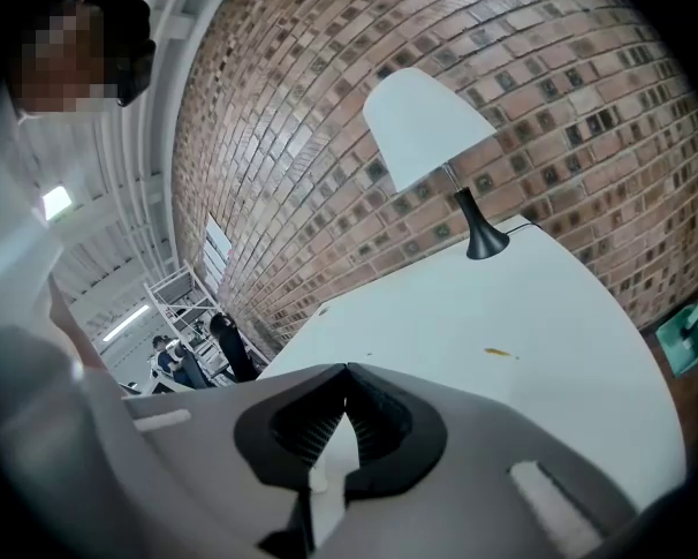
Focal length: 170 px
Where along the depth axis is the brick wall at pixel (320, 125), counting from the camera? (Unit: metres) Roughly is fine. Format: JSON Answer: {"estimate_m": 0.41}
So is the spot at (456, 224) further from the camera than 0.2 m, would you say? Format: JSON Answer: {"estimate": true}
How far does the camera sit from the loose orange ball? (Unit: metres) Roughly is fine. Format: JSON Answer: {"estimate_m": null}
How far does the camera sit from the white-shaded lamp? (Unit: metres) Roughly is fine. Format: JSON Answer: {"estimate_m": 0.19}
